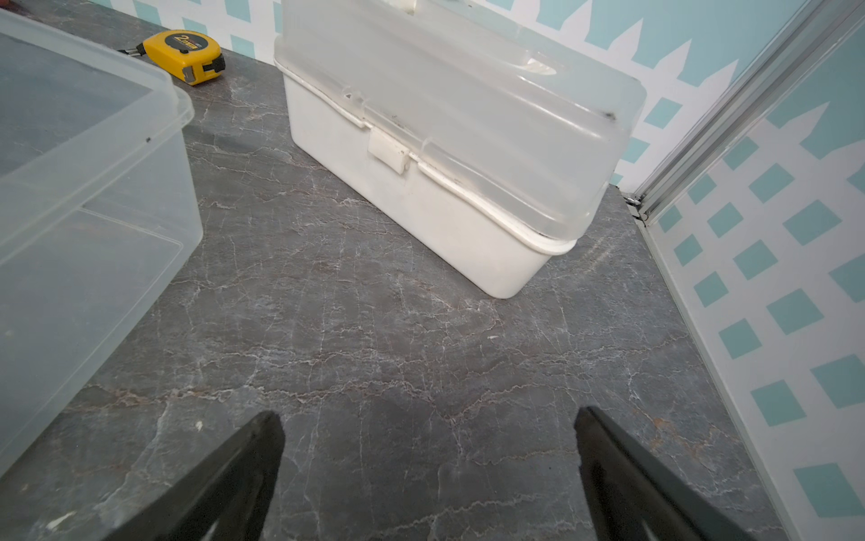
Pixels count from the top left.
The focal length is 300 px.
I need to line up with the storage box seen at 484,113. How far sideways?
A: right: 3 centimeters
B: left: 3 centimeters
A
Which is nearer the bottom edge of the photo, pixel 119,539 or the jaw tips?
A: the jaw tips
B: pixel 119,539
B
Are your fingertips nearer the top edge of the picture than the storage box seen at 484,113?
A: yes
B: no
B
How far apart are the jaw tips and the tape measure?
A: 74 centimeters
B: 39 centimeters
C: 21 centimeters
B
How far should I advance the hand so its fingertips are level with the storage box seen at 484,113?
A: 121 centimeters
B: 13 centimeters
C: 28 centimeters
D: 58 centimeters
B
